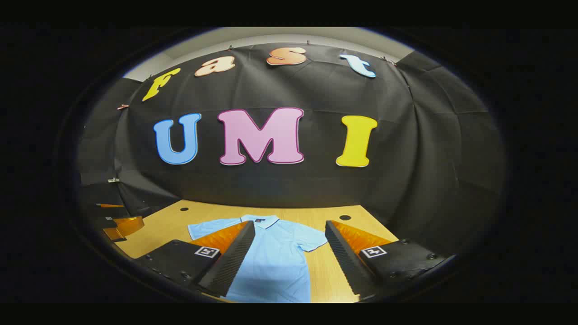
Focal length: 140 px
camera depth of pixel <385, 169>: 24 in.
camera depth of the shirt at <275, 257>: 13 in.
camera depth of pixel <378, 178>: 25 in.
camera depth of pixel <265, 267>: 11 in.
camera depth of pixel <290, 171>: 25 in.
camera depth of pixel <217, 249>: 3 in.
